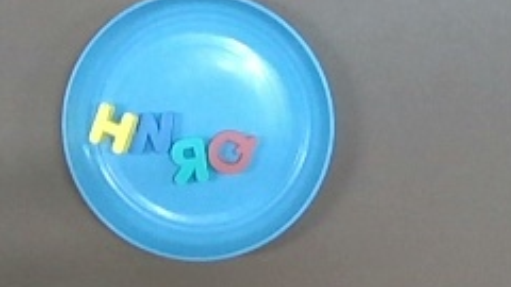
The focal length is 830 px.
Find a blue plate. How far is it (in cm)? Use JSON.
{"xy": [226, 64], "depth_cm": 61.4}
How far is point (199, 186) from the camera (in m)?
0.619
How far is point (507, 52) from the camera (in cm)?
61.4
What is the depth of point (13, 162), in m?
0.629
